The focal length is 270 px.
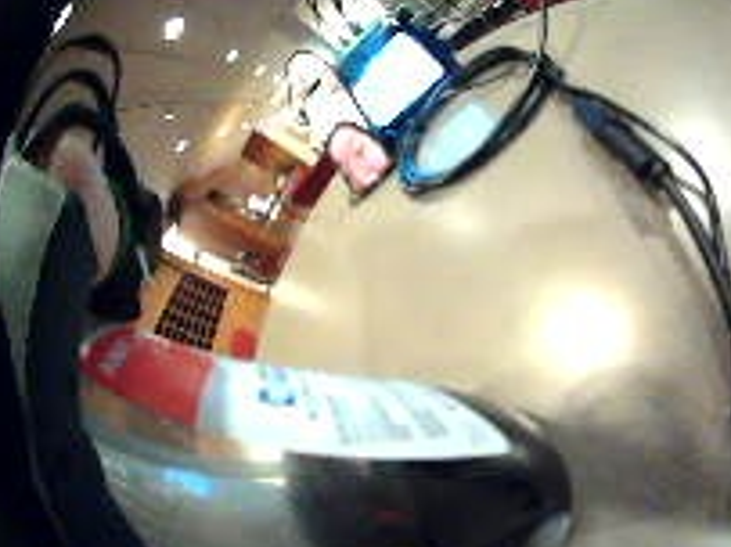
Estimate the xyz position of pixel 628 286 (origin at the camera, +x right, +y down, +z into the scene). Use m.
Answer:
(0.084, 0.005, 0.062)

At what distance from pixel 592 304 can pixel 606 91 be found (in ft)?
0.40

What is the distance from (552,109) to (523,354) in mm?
142

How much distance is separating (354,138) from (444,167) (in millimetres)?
145

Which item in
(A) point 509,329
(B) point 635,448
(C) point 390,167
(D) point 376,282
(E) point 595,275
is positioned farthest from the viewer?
(C) point 390,167

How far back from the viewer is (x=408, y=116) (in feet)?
0.99

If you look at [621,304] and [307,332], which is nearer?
[621,304]

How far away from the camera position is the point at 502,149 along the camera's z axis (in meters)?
0.14

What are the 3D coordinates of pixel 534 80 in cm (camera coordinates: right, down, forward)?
(10.0, -12.3, 12.4)

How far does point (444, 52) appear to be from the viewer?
24.8 centimetres

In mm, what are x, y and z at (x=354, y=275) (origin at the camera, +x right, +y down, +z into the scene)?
(-10, 2, 253)

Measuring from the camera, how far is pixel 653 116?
0.06 meters

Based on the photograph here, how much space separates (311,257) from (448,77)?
0.32 m

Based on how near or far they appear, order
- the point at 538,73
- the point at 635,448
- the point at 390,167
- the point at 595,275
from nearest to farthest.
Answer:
the point at 635,448 < the point at 595,275 < the point at 538,73 < the point at 390,167

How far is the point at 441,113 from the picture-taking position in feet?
0.83

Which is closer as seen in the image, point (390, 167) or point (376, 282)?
point (376, 282)

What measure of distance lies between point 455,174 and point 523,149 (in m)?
0.05

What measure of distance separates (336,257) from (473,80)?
245 millimetres

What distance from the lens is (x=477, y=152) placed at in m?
0.15

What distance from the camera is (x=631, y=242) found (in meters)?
0.06

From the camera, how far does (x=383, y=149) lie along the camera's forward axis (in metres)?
0.29

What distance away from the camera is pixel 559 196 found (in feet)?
0.32

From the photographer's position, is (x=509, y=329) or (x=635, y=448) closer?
(x=635, y=448)
